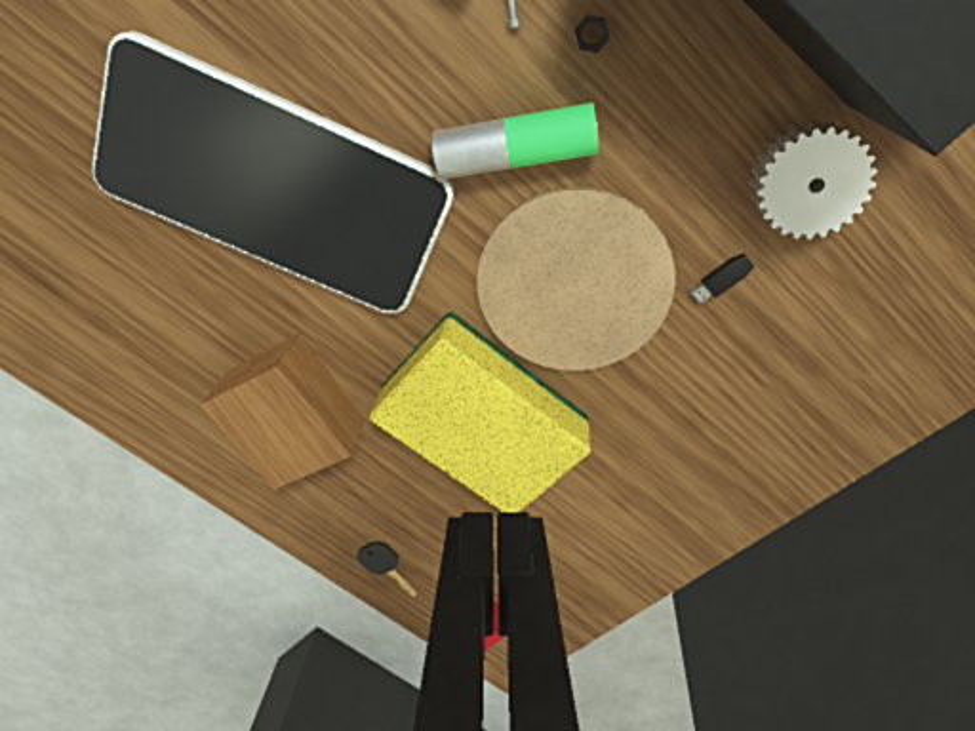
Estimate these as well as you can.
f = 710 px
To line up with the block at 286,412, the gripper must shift left.
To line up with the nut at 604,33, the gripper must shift right.
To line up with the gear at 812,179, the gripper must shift right.
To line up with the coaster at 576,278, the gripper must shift right.
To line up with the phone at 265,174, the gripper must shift left.
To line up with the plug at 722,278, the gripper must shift right.
